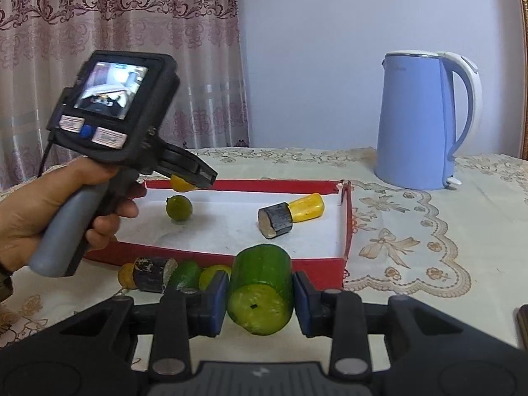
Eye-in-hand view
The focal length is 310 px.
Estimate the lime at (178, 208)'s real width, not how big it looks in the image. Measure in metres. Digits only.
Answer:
0.037
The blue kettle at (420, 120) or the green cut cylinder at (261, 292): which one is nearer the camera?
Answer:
green cut cylinder
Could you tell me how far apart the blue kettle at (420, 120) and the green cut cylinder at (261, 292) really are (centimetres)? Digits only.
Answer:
44.7
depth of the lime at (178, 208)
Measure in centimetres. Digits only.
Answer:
40.2
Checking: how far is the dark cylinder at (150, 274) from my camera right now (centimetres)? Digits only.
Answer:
26.5
